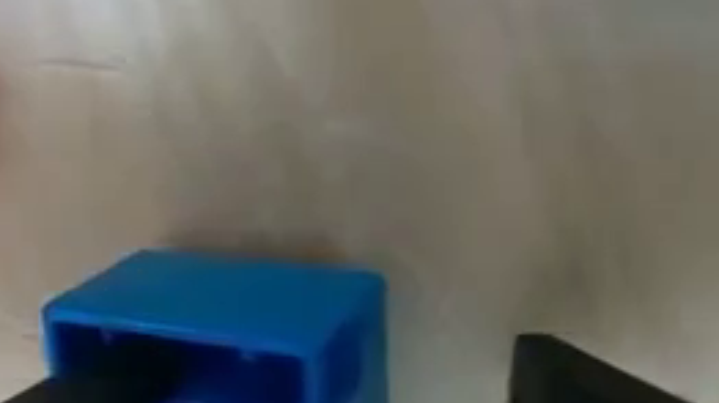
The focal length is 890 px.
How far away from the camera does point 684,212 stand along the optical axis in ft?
0.334

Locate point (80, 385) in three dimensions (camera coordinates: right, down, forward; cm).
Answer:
(-2.7, 1.8, 8.4)

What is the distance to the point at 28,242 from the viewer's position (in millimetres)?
97

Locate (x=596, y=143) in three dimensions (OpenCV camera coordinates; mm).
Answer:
(25, -6, 99)

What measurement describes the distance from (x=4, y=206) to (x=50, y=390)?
0.024 meters

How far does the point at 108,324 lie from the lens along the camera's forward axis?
3.18 inches

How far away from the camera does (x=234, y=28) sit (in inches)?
3.61

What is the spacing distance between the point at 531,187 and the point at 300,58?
0.029 metres

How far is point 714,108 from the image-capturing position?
98 mm

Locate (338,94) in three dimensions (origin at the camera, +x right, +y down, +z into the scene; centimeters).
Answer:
(-0.2, -1.1, 9.5)

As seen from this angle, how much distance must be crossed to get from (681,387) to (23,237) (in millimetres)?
79

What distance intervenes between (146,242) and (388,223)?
27 millimetres

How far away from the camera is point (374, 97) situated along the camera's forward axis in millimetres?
95

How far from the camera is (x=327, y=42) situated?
9.3cm

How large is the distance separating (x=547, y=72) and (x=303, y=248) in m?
0.032

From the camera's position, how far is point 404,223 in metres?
0.100

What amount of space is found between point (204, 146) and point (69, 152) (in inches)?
0.58

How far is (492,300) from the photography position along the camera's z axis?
104 millimetres
